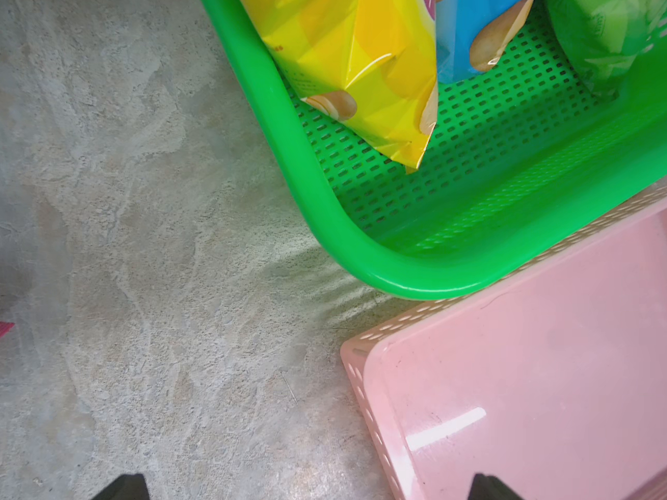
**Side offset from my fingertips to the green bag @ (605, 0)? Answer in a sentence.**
I'd say 6.7 in right.

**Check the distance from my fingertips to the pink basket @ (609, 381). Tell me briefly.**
Around 12.1 in to the pink basket @ (609, 381).

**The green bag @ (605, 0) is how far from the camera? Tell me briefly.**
7.9 in.

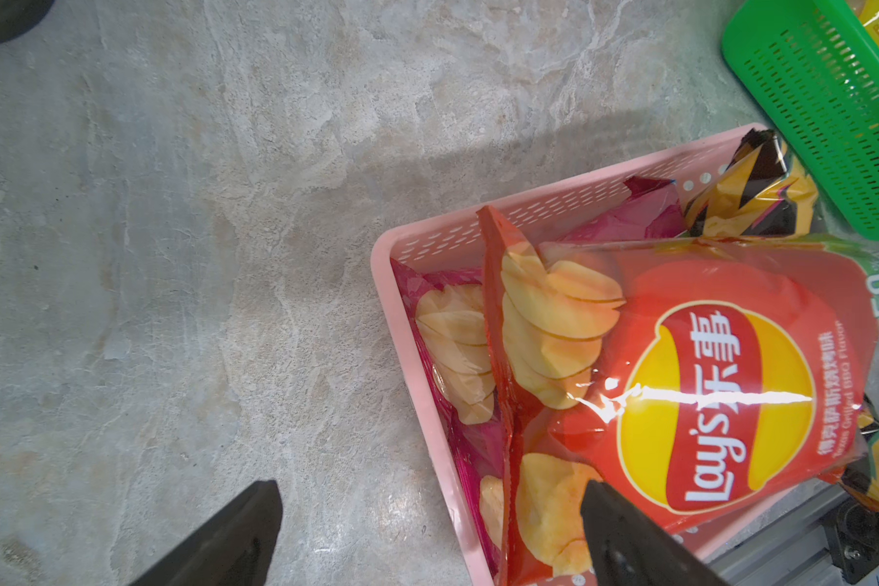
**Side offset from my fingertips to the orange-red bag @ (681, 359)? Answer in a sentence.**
I'd say 3.5 in right.

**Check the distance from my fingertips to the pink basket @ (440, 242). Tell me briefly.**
Around 5.4 in to the pink basket @ (440, 242).

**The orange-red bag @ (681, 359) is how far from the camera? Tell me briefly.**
4.7 in.

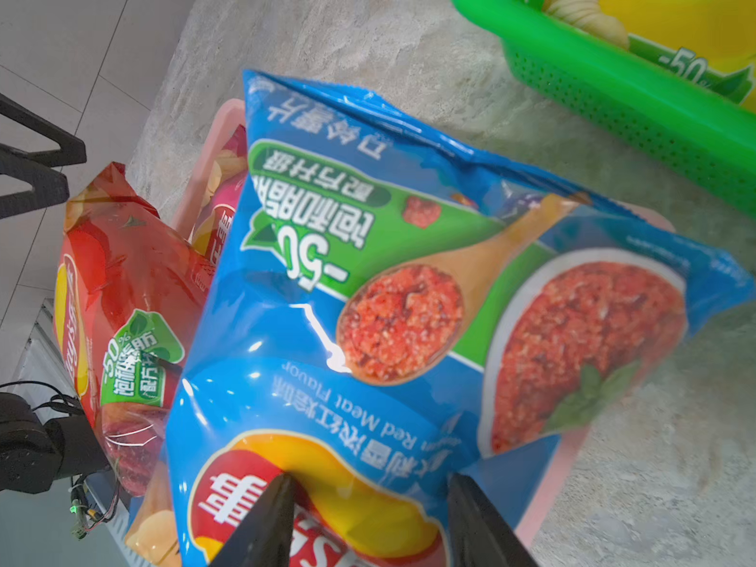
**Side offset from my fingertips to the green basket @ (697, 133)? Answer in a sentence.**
I'd say 5.4 in right.

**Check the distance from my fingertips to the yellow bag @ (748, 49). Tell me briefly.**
Around 9.4 in to the yellow bag @ (748, 49).

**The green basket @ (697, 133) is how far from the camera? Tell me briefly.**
5.4 in.

